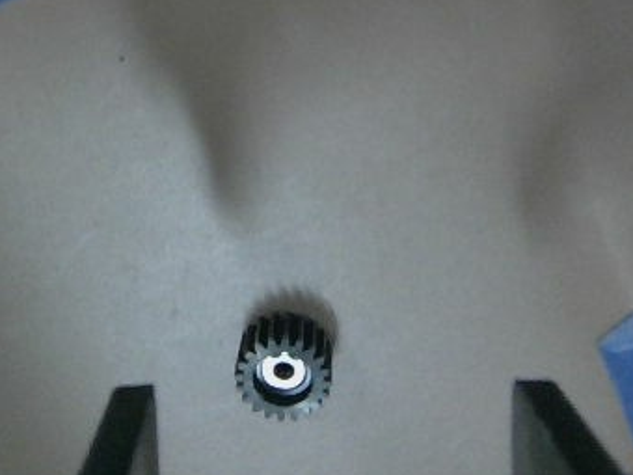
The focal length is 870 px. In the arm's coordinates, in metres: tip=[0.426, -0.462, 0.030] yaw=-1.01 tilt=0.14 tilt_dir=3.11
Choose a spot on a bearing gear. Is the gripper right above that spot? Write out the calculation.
Bearing gear: at (283, 364)
Spot straight below the gripper: (333, 326)
Offset right in the image ≈ -0.011 m
Offset up in the image ≈ -0.008 m
Image right, in the arm's axes = (cos(yaw), sin(yaw)) = (cos(-1.01), sin(-1.01)) = (0.532, -0.847)
Image up, in the arm's axes = (-sin(yaw), cos(yaw)) = (0.847, 0.532)
Move = offset right × image right + offset up × image up = -0.011 × (0.532, -0.847) + (-0.008) × (0.847, 0.532) = (-0.013, 0.005) m
Target = tip + move = (0.426, -0.462) + (-0.013, 0.005) = (0.413, -0.457) m
Distance to move = √((-0.013)² + 0.005²) = 0.014 m
Lined up (within 0.02 m)? 0.014 < 0.02, so yes
